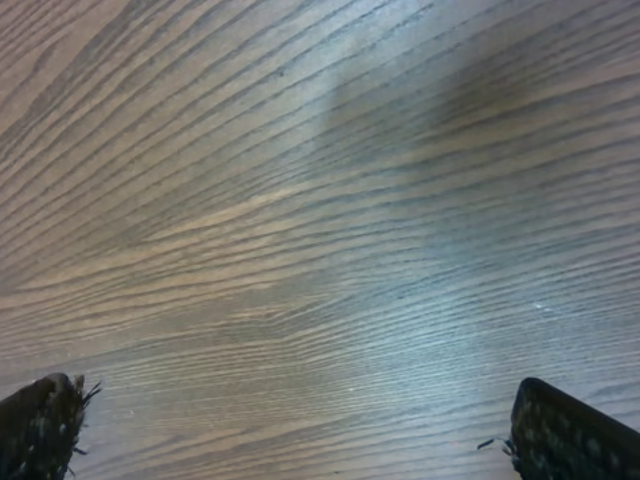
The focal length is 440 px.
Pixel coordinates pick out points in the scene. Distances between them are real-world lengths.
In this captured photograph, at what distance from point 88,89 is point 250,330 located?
0.569ft

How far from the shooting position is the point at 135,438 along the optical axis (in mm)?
373

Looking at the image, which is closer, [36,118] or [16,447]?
[16,447]

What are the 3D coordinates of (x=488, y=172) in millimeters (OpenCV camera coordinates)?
(79, -32, 208)

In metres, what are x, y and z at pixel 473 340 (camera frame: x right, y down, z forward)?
(0.087, 0.057, 0.249)

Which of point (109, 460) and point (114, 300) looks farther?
point (109, 460)

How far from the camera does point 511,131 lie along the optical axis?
19.8 cm

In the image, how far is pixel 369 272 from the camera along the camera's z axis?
246 mm

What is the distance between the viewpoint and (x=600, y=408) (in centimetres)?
24.9

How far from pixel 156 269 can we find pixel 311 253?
0.11 meters

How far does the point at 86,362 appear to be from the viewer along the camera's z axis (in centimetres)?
34.3

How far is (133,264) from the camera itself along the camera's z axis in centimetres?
28.6

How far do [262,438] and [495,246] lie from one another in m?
0.23

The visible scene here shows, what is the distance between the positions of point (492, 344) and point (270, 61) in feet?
0.63

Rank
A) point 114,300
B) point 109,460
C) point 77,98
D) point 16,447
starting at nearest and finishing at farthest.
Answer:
point 16,447 < point 77,98 < point 114,300 < point 109,460

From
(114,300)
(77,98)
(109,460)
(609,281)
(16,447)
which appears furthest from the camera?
(109,460)

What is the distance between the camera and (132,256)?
28.3 centimetres

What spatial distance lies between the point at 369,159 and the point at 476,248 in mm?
71

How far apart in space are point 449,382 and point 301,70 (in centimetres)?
19.7

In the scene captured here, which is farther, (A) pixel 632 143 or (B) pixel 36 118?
(B) pixel 36 118

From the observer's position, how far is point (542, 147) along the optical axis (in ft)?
0.65

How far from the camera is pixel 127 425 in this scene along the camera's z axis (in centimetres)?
36.7

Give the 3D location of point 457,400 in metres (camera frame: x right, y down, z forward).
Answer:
(0.084, 0.098, 0.270)
